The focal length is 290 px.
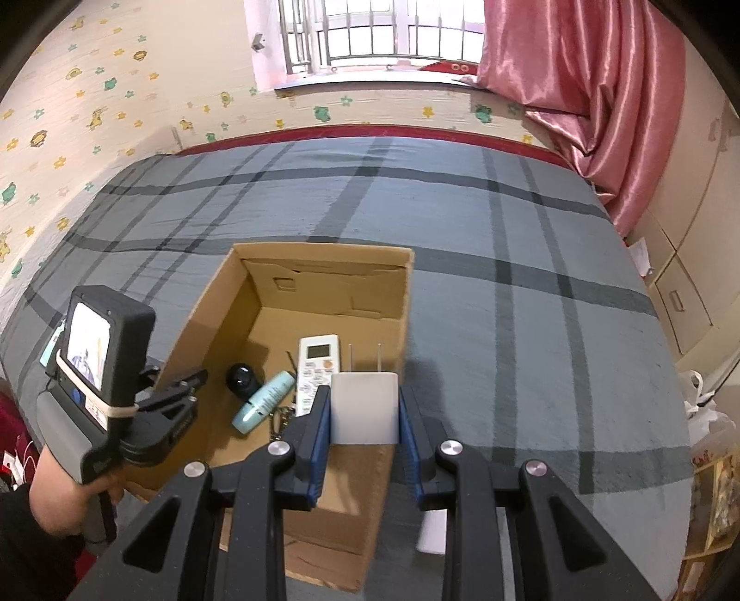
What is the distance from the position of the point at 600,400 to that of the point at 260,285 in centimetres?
48.0

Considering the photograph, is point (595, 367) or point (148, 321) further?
point (595, 367)

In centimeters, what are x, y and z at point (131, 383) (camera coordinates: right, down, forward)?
(-14.3, 3.8, 12.7)

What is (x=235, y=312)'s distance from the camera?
32.5cm

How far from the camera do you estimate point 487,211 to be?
0.512 m

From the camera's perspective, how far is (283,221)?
1.752 feet

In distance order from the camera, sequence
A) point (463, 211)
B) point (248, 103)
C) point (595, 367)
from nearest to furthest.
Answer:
point (595, 367), point (463, 211), point (248, 103)

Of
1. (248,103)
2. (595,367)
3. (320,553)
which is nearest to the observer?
(320,553)

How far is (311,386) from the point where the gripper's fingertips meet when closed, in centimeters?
18.1

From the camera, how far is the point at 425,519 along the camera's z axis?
8.72 inches

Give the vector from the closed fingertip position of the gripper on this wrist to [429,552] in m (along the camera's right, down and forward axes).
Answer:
(0.057, 0.170, 0.058)

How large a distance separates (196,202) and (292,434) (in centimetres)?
81.2

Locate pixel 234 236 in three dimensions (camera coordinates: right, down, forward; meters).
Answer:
(-0.269, -0.174, 0.526)

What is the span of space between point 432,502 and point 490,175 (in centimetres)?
73.4

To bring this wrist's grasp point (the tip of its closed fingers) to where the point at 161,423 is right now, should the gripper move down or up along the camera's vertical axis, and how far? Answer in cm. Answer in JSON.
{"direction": "down", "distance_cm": 3.6}

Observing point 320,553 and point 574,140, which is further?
point 574,140

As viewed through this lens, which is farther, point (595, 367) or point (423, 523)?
point (595, 367)

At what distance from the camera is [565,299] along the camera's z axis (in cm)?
36.8

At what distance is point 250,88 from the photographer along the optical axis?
0.939 m

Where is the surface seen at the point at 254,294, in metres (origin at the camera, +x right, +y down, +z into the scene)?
(-0.151, -0.037, 0.367)

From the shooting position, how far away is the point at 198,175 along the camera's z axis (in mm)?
759

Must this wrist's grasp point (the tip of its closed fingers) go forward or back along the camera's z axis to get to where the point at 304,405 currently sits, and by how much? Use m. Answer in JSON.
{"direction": "forward", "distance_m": 0.154}

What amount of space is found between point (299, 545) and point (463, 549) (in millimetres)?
258

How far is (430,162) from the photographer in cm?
63.9

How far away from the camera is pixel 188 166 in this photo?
2.732 feet

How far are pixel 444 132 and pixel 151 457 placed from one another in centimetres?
128.3

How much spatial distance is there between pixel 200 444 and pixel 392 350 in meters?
0.258
